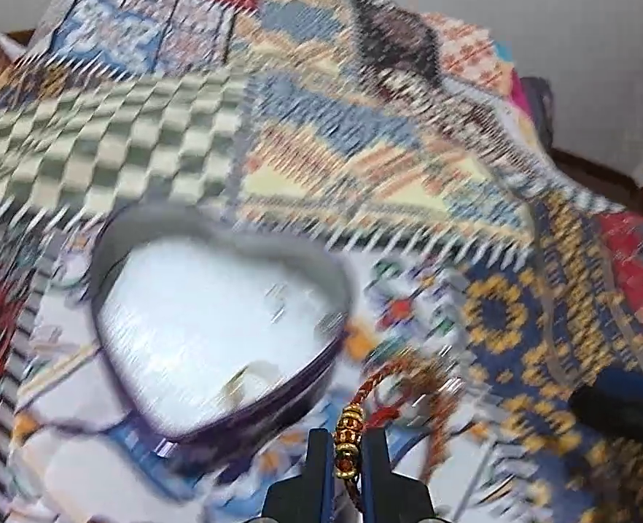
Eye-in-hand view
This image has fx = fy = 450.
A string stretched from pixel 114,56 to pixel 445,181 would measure 370 mm.
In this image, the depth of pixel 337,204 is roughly 230 mm.
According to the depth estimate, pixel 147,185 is 217 mm from the camera.
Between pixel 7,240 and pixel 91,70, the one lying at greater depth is pixel 91,70.
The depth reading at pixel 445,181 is 267 mm.
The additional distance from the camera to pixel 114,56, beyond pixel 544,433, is 231 mm.
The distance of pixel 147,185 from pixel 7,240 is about 77 mm.
